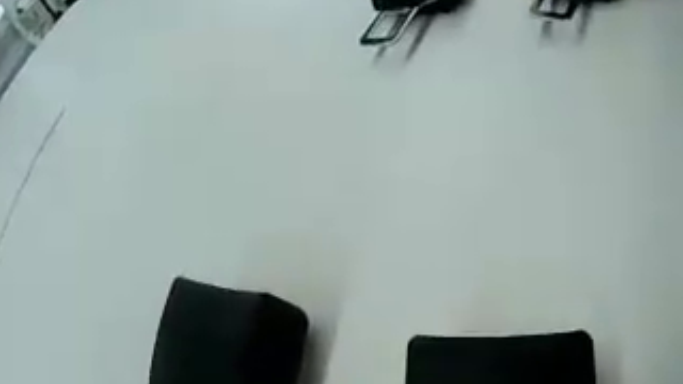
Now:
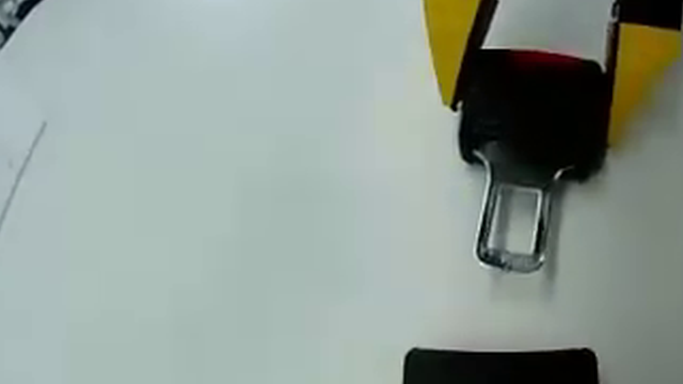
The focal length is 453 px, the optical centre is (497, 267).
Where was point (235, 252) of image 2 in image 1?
[145, 207]
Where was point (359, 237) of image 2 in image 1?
[211, 197]
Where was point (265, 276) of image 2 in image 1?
[156, 223]
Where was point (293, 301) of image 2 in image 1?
[165, 241]
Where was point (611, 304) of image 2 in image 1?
[354, 253]
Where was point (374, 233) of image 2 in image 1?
[220, 194]
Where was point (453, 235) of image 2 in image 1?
[264, 195]
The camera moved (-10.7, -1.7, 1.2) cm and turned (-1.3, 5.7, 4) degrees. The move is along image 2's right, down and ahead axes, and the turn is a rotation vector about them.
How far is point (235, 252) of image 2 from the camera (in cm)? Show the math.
Same point in image 1: (145, 207)
Lens distortion: too large to triangulate
Estimated depth ≈ 15.4 cm
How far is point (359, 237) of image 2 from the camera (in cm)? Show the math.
Same point in image 1: (211, 197)
Lens distortion: too large to triangulate
Estimated depth ≈ 15.5 cm
